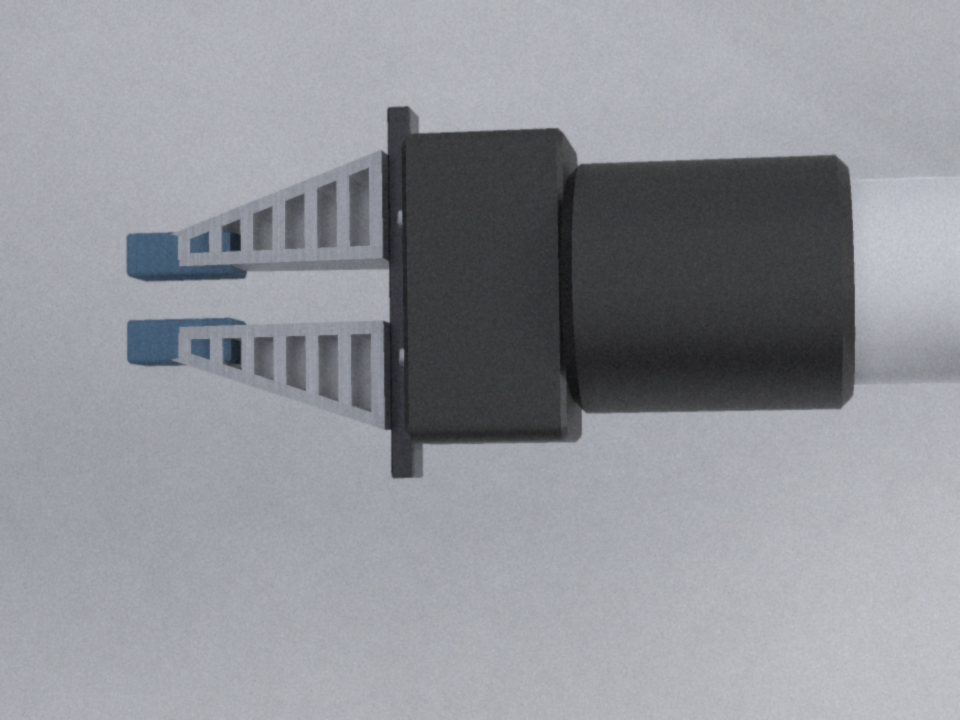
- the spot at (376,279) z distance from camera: 0.732 meters
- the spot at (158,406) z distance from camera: 0.706 meters
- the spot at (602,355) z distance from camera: 0.476 meters
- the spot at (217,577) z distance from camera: 0.672 meters
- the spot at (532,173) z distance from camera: 0.486 meters
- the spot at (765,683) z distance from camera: 0.650 meters
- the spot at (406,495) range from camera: 0.687 meters
